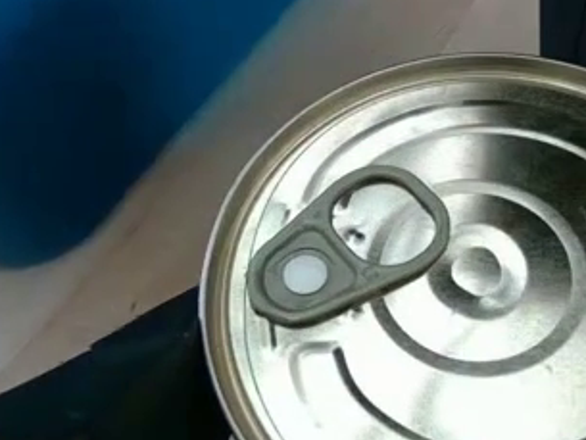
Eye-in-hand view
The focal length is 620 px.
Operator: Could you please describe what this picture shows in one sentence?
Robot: A close-up of the top of a shiny metal can with a grey pull tab, with a blurry blue shape, a pale beige surface and some dark areas around it.
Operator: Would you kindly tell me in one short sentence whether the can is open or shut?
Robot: The can is shut.
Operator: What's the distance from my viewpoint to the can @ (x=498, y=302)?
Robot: 8.0 cm
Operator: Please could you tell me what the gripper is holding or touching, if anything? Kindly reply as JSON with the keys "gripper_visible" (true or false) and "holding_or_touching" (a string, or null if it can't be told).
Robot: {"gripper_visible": false, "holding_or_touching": null}
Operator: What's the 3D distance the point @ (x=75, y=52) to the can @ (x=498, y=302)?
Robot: 11.5 cm
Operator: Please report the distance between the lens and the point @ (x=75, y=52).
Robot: 15.1 cm
